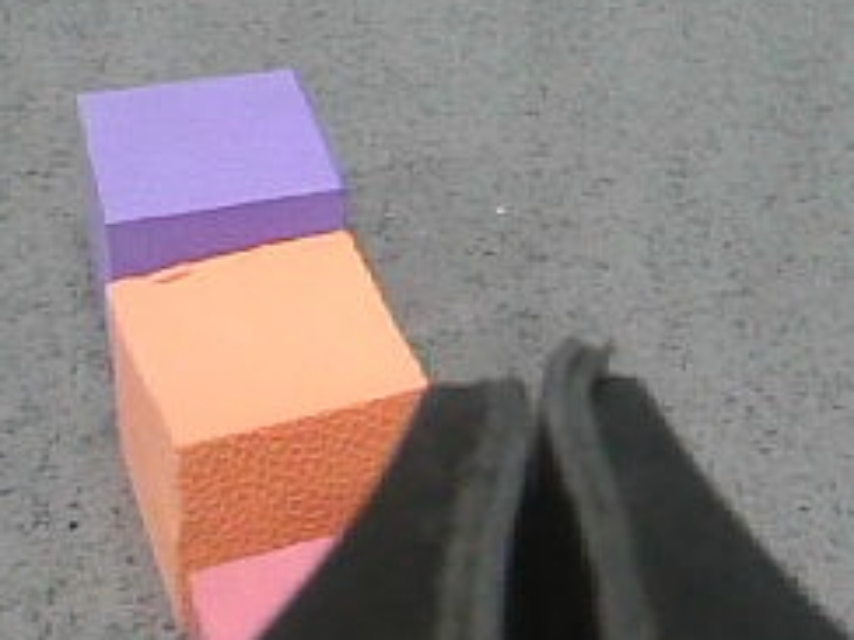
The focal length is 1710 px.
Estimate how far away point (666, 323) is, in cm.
49.8
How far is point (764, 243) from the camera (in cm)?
53.3
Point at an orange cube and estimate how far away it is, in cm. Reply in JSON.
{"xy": [264, 365], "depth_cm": 38.8}
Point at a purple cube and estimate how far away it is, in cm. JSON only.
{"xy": [218, 166], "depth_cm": 45.1}
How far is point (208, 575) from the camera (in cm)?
33.7
